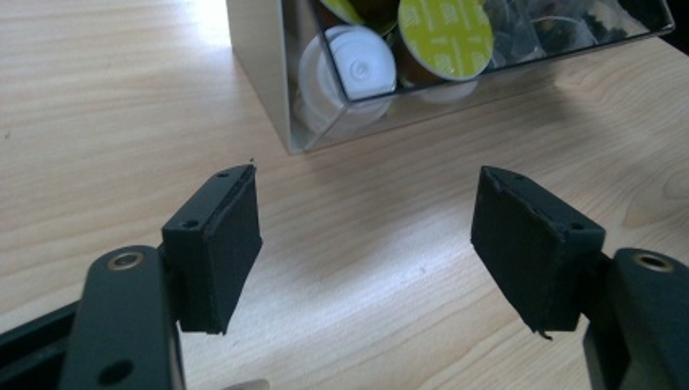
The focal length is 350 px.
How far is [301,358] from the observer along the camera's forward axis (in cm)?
16.1

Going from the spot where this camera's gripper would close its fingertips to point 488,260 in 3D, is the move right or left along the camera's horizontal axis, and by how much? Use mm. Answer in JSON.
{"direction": "right", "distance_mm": 31}

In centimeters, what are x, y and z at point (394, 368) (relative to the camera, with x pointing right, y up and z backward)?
(2.3, -8.1, -16.4)

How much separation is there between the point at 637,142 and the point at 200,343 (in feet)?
1.162

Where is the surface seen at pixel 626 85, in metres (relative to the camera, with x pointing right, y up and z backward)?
(0.274, 0.107, -0.340)

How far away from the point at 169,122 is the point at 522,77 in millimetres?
236

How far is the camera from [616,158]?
0.902 feet

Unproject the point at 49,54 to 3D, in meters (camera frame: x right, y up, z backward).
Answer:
(-0.209, 0.100, -0.248)

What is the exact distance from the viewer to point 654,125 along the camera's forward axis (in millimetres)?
308

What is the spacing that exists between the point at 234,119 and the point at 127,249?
0.179 metres

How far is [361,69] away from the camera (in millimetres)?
164

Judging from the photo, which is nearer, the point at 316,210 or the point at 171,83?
the point at 316,210

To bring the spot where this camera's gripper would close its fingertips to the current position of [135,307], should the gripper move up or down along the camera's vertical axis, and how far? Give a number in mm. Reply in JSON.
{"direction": "down", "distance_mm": 17}

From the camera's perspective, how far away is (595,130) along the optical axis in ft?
0.954

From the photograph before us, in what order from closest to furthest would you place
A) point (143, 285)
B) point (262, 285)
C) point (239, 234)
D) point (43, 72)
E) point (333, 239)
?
point (143, 285) < point (239, 234) < point (262, 285) < point (333, 239) < point (43, 72)

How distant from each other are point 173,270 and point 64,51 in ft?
0.896

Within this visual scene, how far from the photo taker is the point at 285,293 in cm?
17.7

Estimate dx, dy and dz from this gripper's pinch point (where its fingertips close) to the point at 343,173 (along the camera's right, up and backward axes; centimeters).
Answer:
(-1.0, 1.6, -11.4)

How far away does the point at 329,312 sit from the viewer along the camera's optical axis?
17.4 centimetres

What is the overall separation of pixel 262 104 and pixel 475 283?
181mm

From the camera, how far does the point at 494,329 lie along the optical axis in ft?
0.596

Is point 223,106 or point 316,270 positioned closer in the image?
point 316,270

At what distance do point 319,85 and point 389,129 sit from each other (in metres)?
0.089

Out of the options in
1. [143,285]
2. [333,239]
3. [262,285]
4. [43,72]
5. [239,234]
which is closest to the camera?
[143,285]

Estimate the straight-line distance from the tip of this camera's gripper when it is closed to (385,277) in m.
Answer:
0.089

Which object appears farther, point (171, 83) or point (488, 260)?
point (171, 83)

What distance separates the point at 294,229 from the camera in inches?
7.78
